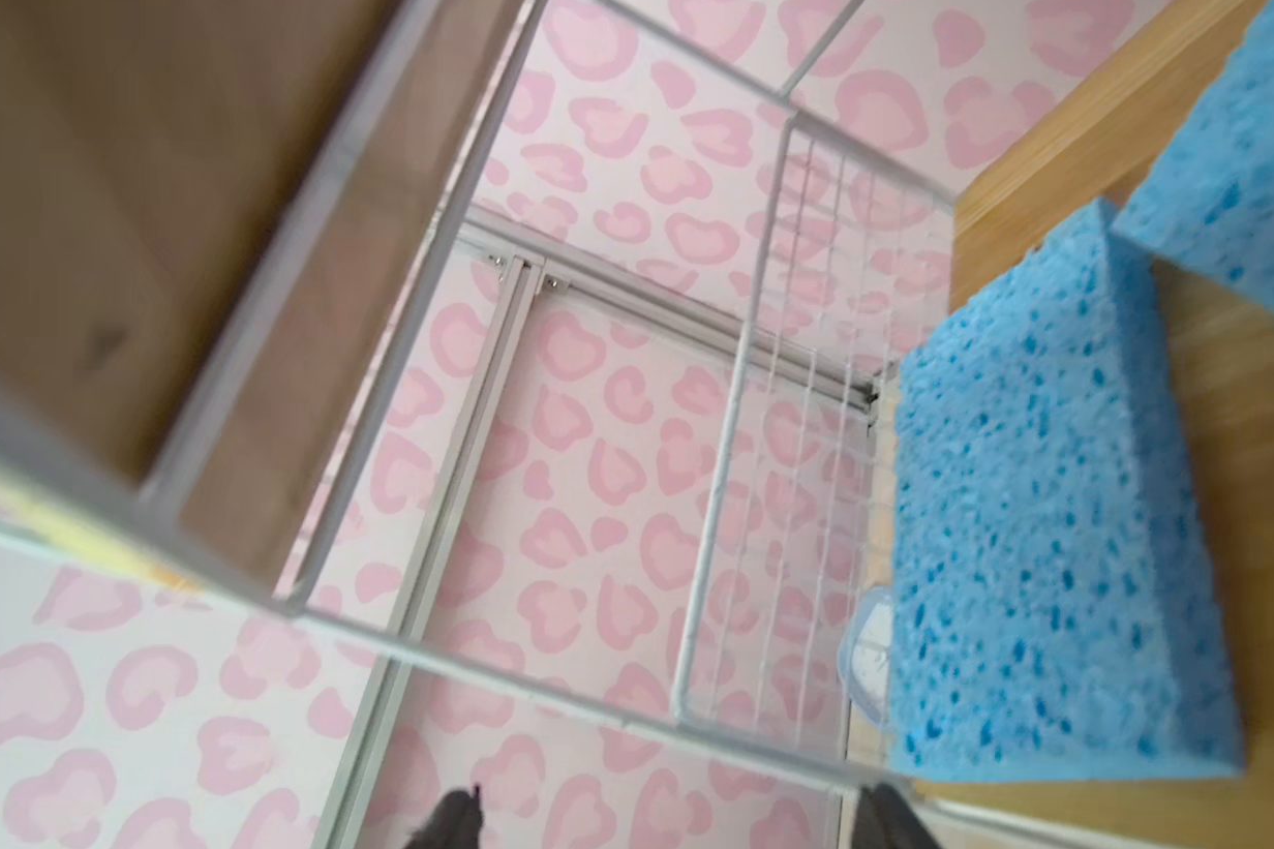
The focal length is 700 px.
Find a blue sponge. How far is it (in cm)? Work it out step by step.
Location: (1057, 667)
Edges: (1051, 235), (1067, 779)
Apparent size = √((1067 − 1051)² + (779 − 235)²) = 544 px
Physical size ≈ 12.0 cm
Distance = focal length × physical size / apparent size = 700 × 12.0 / 544 = 15.4 cm
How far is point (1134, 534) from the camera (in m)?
0.13
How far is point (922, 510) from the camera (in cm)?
19.8
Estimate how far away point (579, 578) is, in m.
0.66
